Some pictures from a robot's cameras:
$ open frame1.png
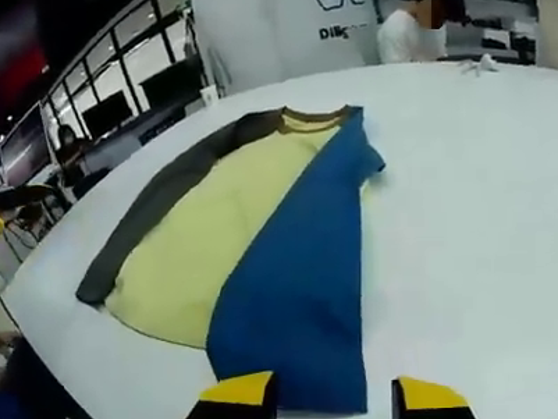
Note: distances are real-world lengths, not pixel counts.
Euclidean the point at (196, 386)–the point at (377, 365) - 139 mm
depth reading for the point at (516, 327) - 146 mm
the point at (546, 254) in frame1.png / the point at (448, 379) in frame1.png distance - 162 mm
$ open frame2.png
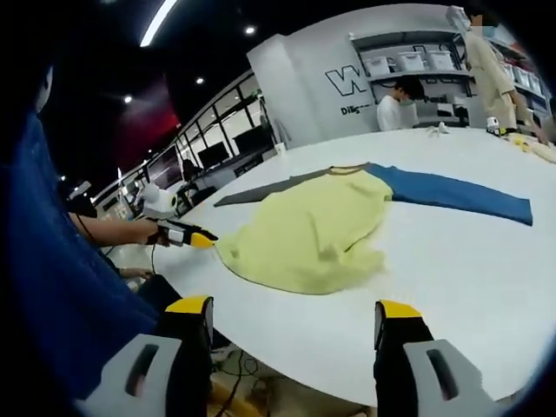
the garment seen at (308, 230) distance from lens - 316 mm
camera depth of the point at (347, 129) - 2506 mm
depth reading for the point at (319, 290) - 202 mm
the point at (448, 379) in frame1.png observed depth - 139 mm
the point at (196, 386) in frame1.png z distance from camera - 194 mm
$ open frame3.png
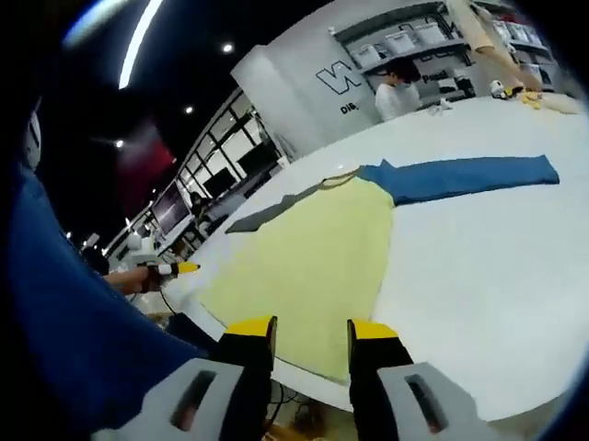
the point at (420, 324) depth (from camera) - 102 mm
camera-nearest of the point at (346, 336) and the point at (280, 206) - the point at (346, 336)
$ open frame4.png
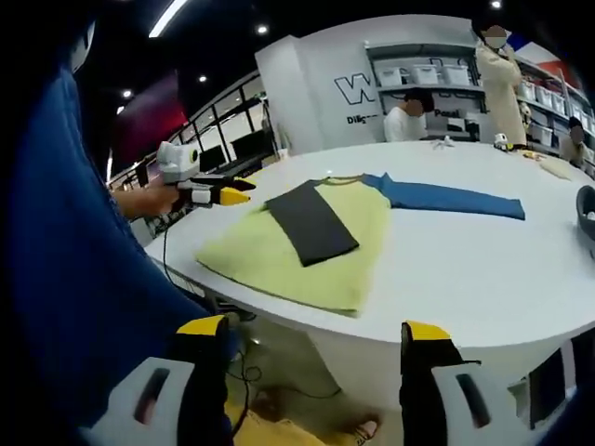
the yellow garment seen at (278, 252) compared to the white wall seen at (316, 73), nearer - the yellow garment
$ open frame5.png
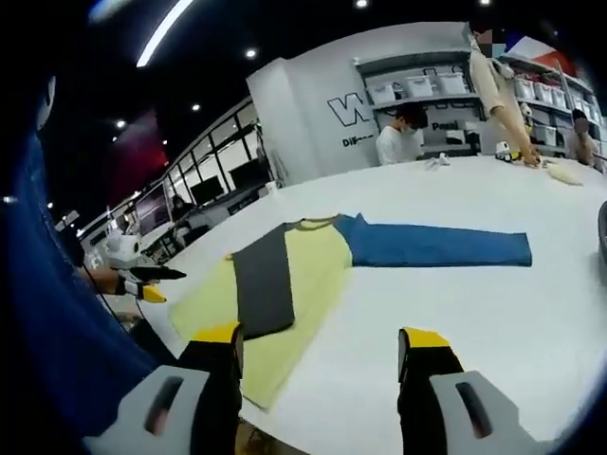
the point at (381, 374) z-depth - 148 mm
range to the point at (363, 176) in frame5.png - 928 mm
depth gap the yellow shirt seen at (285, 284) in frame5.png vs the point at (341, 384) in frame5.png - 175 mm
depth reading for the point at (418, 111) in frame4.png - 1118 mm
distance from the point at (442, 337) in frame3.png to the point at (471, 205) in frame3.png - 117 mm
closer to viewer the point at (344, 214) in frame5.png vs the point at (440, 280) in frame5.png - the point at (440, 280) in frame5.png
